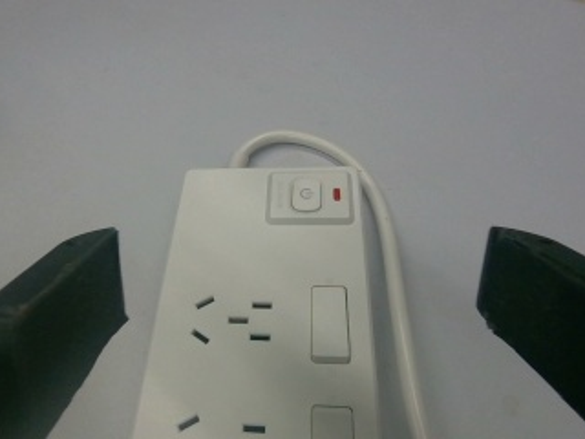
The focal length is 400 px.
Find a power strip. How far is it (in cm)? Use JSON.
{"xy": [262, 370], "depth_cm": 14.5}
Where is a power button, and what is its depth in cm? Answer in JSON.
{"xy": [308, 187], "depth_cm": 18.3}
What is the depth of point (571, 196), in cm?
19.7
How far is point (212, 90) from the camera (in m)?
0.267
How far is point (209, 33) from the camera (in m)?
0.302
